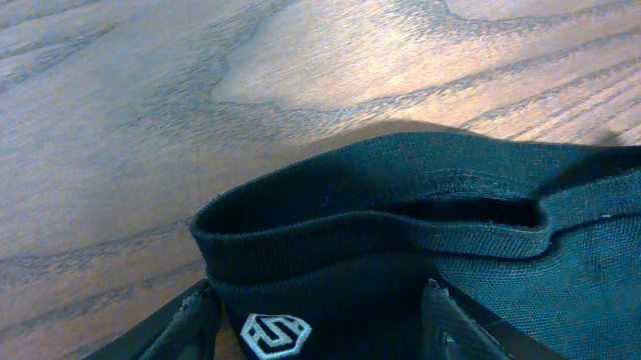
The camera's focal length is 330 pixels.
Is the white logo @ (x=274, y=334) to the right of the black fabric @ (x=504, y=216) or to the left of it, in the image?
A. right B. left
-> B.
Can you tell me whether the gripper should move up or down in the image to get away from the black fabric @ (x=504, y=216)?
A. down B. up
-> A.
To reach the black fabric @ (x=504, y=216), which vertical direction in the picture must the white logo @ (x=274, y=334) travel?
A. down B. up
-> B.
